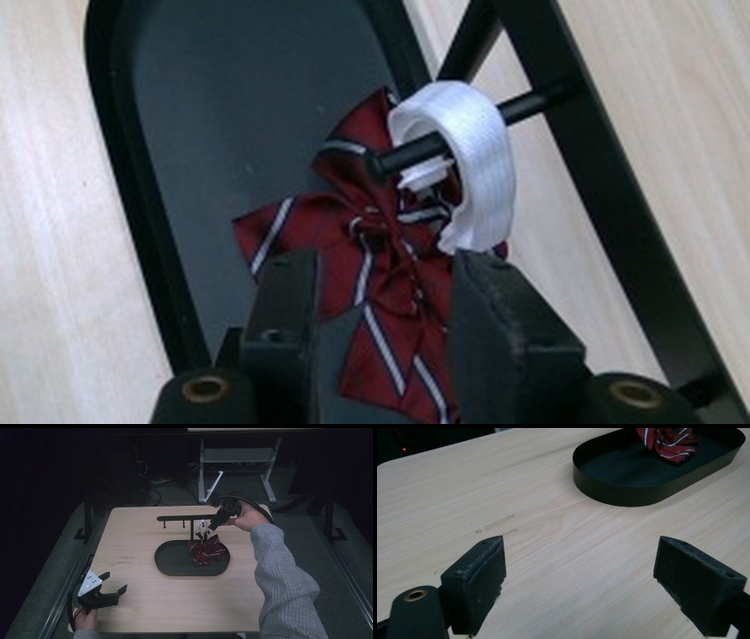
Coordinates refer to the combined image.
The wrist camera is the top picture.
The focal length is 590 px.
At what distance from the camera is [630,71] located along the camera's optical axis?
324 millimetres

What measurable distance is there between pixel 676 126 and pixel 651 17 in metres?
0.061

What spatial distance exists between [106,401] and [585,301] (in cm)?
24.5

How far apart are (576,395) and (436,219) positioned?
0.561ft

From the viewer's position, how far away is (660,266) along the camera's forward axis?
111 mm

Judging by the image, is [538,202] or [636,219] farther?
[538,202]

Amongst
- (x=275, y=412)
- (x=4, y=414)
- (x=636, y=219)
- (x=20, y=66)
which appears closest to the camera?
(x=275, y=412)

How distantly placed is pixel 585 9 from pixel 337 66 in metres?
0.136

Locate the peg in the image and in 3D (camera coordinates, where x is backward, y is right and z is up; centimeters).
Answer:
[522,103], at (-12.0, 2.9, 2.1)

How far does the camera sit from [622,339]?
0.300m

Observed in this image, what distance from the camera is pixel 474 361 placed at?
0.087 meters

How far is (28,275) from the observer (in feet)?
0.922

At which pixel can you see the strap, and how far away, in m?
[476,143], 0.118 m

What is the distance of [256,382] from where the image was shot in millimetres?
71

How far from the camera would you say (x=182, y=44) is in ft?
0.996

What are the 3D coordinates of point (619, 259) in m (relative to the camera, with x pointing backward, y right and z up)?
(-0.125, 0.050, -0.010)

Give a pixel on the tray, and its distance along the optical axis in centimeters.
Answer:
(200, 92), 30.0 centimeters

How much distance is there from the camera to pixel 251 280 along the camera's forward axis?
28.8cm

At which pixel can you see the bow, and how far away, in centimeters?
(296, 224), 28.8 centimeters

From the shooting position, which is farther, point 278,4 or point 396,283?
point 278,4

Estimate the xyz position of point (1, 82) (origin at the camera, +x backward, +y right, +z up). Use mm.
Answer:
(-296, -197, 69)
